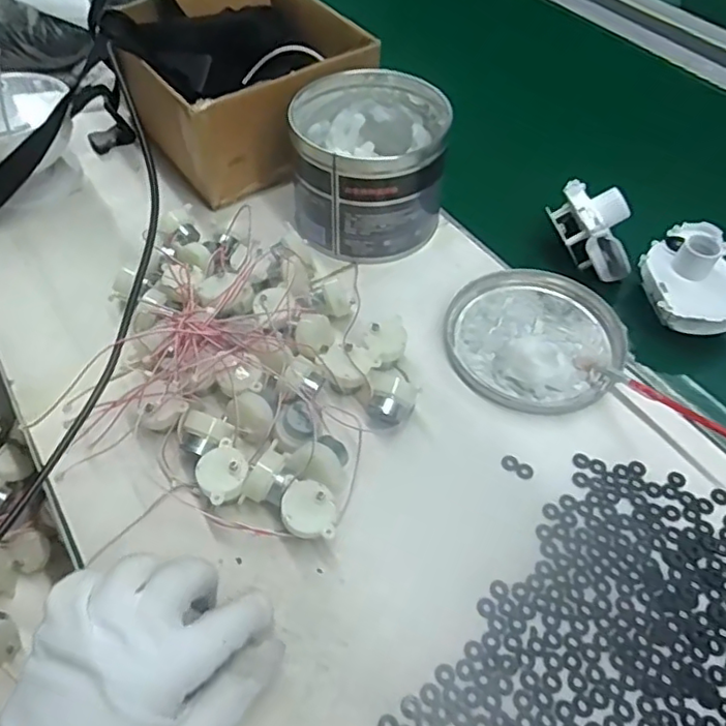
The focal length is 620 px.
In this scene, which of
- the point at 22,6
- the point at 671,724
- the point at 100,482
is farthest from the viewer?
the point at 22,6

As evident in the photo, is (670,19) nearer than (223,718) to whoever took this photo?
No

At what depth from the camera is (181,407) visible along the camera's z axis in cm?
40.7

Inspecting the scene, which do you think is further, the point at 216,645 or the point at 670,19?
the point at 670,19

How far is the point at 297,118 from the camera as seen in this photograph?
51.8 cm

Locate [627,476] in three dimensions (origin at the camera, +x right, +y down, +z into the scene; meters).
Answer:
(0.171, 0.073, 0.410)

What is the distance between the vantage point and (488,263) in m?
0.513

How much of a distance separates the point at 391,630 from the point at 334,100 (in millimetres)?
420

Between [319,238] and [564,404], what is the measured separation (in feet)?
0.777

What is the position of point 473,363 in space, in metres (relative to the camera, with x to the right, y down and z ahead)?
(0.081, 0.000, 0.464)

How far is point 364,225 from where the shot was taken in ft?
1.618

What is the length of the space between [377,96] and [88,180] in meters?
0.288

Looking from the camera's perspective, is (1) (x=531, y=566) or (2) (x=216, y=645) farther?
(1) (x=531, y=566)

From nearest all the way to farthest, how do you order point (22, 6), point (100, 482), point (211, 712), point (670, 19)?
point (211, 712) → point (100, 482) → point (22, 6) → point (670, 19)

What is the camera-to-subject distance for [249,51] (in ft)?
2.007

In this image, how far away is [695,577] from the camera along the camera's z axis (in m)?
0.372

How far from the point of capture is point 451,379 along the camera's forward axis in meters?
0.451

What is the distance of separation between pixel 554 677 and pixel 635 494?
12.8 centimetres

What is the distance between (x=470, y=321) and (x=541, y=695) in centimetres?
26.1

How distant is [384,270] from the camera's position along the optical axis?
1.692 feet

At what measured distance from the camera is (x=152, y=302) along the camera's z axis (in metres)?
0.458

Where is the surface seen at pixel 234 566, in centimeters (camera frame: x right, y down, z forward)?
(-7.7, 12.1, 36.9)

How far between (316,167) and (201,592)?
0.325 meters
